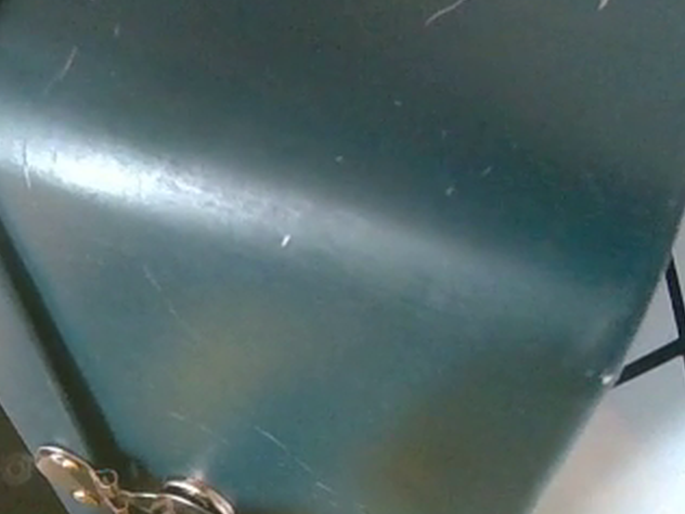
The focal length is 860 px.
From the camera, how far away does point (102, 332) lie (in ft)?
0.264

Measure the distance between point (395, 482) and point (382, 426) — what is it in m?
0.011

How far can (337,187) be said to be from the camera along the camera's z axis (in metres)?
0.067

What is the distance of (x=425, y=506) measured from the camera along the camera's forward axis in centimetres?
9.4

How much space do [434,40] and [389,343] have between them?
0.026m

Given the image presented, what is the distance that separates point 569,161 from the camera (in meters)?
0.070

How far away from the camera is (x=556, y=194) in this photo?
0.069 m

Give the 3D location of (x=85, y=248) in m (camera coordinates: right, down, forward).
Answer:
(-0.022, -0.001, 0.072)

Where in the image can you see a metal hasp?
(72, 476)

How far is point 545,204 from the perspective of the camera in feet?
0.227

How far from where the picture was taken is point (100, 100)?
66 millimetres

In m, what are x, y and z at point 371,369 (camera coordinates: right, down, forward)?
(0.003, 0.010, 0.078)

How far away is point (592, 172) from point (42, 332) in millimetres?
51

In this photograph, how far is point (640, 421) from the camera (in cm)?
21.3

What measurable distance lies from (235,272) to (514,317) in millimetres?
23
